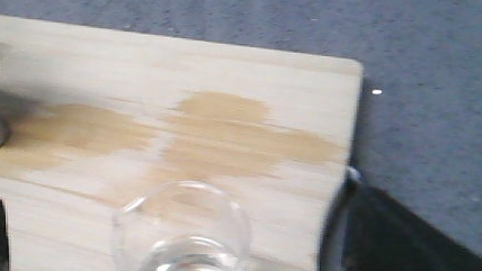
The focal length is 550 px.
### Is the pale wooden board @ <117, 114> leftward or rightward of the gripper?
left

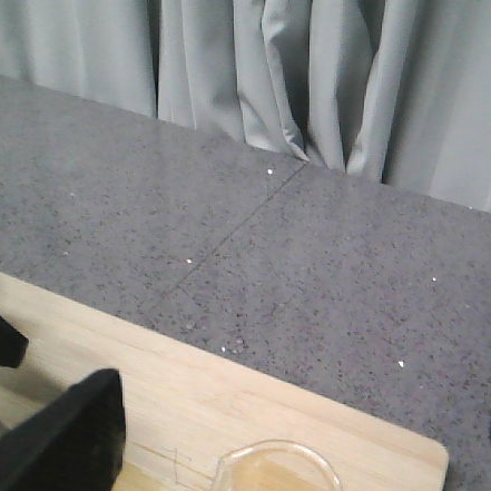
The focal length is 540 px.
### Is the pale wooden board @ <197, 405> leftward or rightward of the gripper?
left

